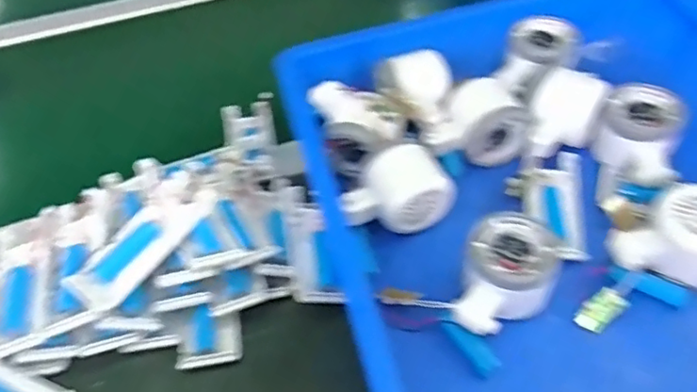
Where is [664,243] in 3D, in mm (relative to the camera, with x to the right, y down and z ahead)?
(212, 32, 397)

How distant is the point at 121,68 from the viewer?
2.366 feet

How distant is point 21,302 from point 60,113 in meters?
0.361

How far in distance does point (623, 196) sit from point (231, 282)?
1.001 feet

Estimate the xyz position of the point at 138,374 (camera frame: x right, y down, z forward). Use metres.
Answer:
(-0.145, 0.123, 0.409)

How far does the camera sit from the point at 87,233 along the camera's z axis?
425mm

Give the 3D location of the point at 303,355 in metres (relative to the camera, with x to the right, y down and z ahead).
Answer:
(-0.031, 0.109, 0.406)

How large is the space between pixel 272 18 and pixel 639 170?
0.543 metres

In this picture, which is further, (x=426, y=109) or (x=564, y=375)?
(x=426, y=109)

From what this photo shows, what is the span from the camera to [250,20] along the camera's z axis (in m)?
0.804

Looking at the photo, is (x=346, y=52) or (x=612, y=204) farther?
(x=346, y=52)

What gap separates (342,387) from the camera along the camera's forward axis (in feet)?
1.274

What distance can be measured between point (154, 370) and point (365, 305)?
0.161 metres

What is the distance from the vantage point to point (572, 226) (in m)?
0.454

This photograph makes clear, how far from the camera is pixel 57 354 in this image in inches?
15.66

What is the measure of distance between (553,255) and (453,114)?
0.160m

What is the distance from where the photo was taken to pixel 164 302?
1.351ft

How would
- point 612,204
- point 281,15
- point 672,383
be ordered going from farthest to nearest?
1. point 281,15
2. point 612,204
3. point 672,383

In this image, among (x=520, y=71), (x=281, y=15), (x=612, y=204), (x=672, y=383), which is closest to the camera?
(x=672, y=383)

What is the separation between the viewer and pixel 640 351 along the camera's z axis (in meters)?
0.395

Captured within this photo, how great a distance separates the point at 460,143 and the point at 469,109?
0.036 meters

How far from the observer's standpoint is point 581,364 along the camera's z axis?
39.6 cm

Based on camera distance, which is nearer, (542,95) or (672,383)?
(672,383)
